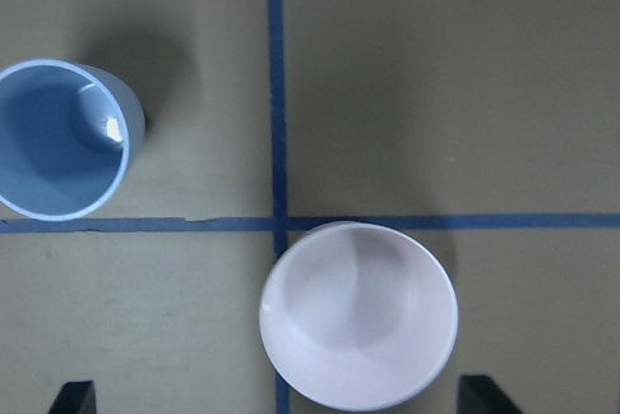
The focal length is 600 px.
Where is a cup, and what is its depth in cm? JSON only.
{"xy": [58, 125], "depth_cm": 40.4}
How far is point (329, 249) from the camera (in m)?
0.417
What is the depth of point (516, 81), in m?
0.392
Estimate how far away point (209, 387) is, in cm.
45.1
